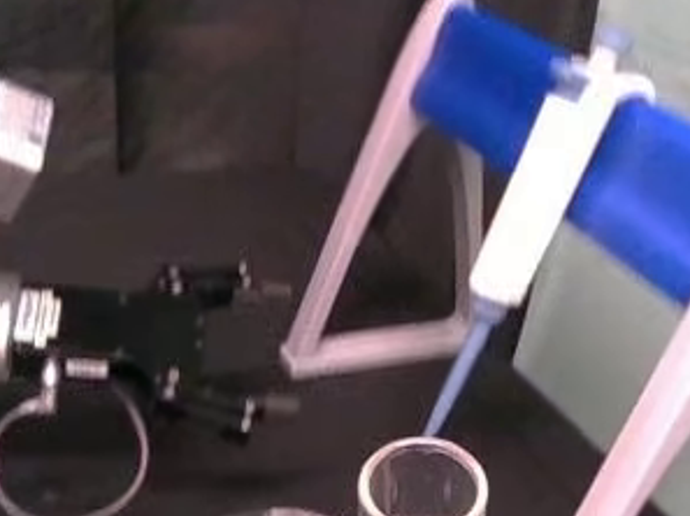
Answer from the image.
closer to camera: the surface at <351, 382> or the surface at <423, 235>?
the surface at <351, 382>
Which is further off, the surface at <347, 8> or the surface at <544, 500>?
the surface at <347, 8>
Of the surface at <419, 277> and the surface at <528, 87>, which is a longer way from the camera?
the surface at <419, 277>
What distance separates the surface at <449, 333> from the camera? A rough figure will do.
approximately 717 mm
